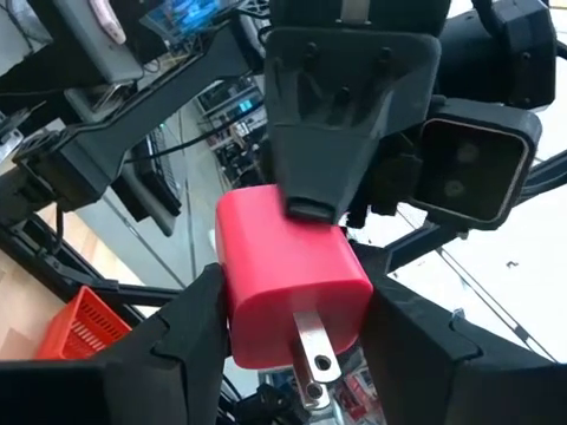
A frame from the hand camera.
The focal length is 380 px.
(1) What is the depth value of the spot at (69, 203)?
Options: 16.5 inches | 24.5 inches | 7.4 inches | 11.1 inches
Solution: 16.5 inches
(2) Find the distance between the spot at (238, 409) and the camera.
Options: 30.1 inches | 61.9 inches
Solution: 30.1 inches
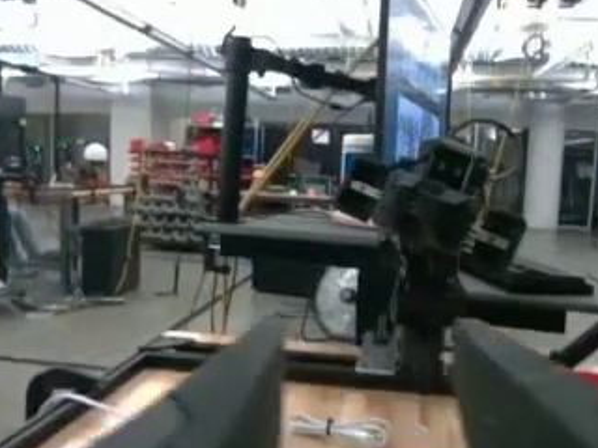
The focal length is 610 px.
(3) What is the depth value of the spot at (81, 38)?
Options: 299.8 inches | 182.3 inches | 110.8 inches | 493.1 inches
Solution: 182.3 inches
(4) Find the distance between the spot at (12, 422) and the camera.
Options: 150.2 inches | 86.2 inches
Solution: 86.2 inches
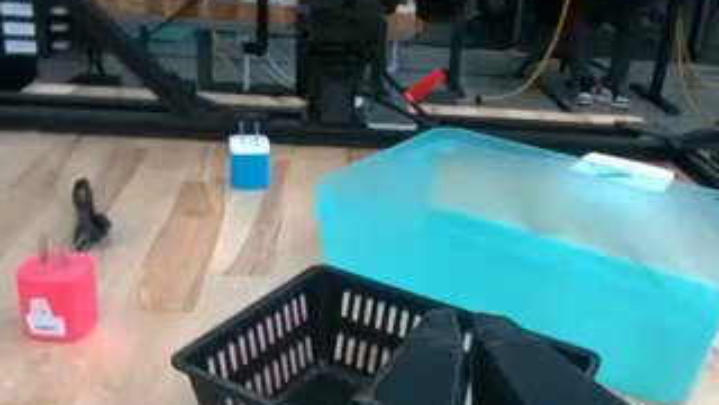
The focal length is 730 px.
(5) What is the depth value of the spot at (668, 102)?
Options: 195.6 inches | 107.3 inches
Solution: 195.6 inches
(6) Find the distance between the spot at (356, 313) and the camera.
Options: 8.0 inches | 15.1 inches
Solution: 15.1 inches
